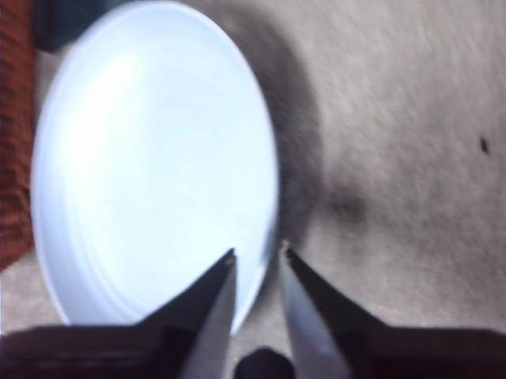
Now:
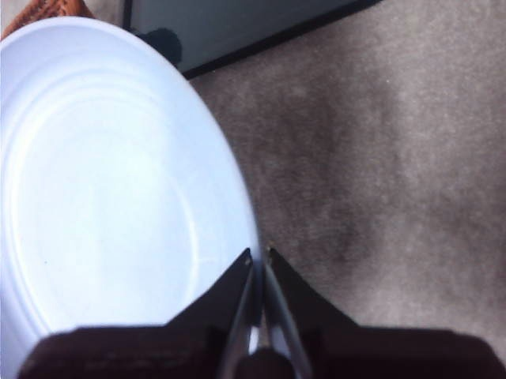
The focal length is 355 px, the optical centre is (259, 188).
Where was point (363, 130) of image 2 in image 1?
[295, 58]
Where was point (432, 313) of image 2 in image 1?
[370, 241]
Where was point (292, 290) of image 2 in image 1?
on the gripper
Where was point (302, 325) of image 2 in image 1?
on the gripper
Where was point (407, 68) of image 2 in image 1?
out of view
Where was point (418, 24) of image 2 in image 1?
out of view
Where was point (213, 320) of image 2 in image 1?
on the gripper
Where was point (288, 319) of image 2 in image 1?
on the gripper
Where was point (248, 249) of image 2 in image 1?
on the gripper
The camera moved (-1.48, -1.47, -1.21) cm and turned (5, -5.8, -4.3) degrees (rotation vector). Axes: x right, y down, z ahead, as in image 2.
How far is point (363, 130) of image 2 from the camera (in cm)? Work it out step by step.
Match in image 1: (295, 58)
Lens distortion: small
With the camera's turn undone = (295, 58) rotated by (-5, 5.8, 4.3) degrees = (339, 95)
Shift in y = 95 - 130 = -35 px
Pixels from centre = 95 - 188 = -93 px
Depth = (focal length × move down - pixels from centre × move ahead) / shift = (355 × (-1.47) - (-93) × (-1.21)) / (-35) = (-521.85 - 112.53) / (-35) = -634.38 / (-35) = 18.1 cm
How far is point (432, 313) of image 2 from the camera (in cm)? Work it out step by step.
Match in image 1: (370, 241)
Lens distortion: small
With the camera's turn undone = (370, 241) rotated by (-5, 5.8, 4.3) degrees = (408, 286)
Shift in y = 286 - 313 = -27 px
Pixels from centre = 286 - 188 = 98 px
Depth = (focal length × move down - pixels from centre × move ahead) / shift = (355 × (-1.47) - 98 × (-1.21)) / (-27) = (-521.85 - (-118.58)) / (-27) = -403.27 / (-27) = 14.9 cm
